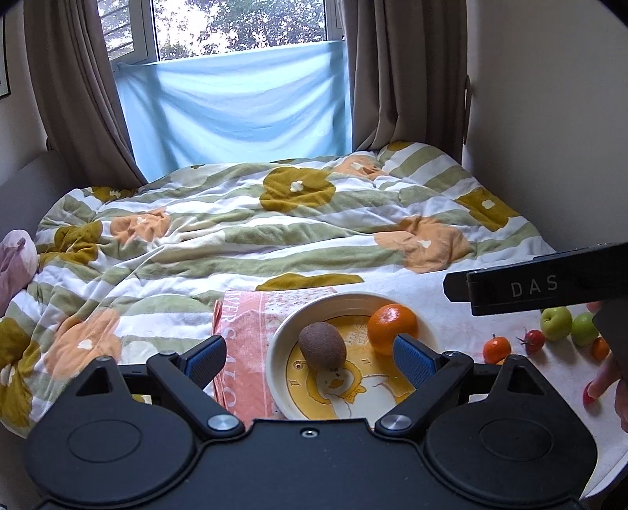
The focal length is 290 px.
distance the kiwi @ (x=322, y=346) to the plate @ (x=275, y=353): 0.05 m
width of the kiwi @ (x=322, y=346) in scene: 0.05 m
